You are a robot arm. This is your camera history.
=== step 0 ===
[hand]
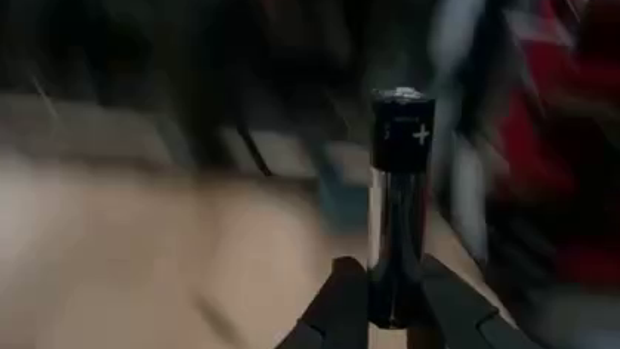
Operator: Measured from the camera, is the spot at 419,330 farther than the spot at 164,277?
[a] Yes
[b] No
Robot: b
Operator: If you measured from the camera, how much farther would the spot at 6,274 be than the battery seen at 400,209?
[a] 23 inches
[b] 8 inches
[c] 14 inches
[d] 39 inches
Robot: c
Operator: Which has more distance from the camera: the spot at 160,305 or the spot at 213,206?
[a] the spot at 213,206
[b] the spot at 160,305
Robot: a
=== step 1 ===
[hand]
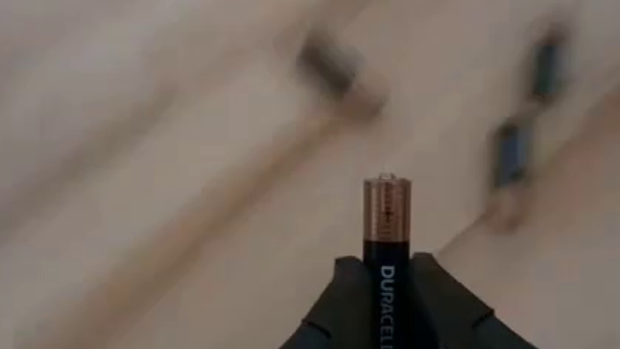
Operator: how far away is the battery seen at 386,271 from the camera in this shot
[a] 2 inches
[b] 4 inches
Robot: b
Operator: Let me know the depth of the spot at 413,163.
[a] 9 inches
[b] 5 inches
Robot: a
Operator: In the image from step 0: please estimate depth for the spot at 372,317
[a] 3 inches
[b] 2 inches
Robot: a
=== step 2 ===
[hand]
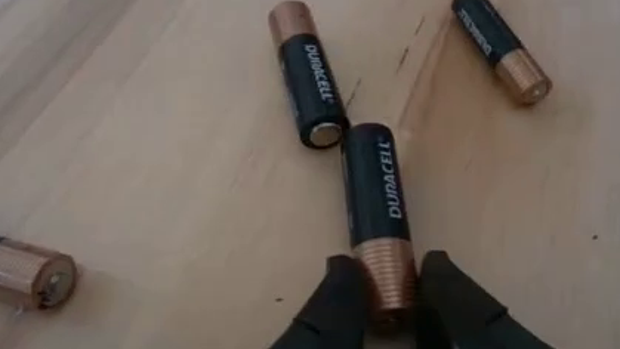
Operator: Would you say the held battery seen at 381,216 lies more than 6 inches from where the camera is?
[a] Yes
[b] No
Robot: b
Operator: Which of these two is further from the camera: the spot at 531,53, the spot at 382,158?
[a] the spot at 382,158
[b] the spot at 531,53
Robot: b
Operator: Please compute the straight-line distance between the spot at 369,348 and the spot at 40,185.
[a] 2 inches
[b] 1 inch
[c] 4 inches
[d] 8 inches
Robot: c
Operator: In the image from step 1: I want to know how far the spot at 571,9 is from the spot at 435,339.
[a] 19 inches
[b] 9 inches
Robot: b
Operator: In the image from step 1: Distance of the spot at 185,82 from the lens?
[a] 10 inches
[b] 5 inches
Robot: a
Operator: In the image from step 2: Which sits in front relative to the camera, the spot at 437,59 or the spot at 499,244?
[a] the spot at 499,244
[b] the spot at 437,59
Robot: a
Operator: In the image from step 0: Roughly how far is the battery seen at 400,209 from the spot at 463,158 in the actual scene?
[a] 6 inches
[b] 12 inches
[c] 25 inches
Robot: c
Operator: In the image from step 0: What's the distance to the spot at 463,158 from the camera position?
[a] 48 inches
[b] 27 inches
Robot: b
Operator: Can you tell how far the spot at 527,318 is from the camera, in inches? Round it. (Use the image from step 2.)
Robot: 4 inches
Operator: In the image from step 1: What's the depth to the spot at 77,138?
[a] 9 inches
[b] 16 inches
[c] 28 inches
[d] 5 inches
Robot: a
